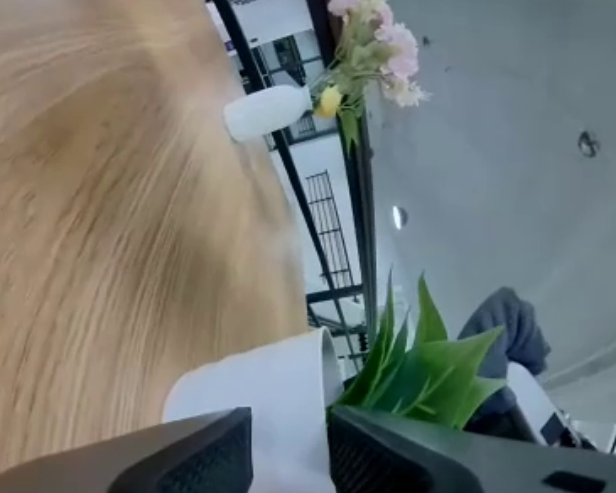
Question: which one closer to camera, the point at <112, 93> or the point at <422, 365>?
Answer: The point at <422, 365>

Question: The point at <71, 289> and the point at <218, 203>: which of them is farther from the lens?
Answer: The point at <218, 203>

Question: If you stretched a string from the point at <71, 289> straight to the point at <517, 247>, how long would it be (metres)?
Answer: 4.361 m

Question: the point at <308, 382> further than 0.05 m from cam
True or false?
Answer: True

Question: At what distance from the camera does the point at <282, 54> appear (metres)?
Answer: 6.006 m

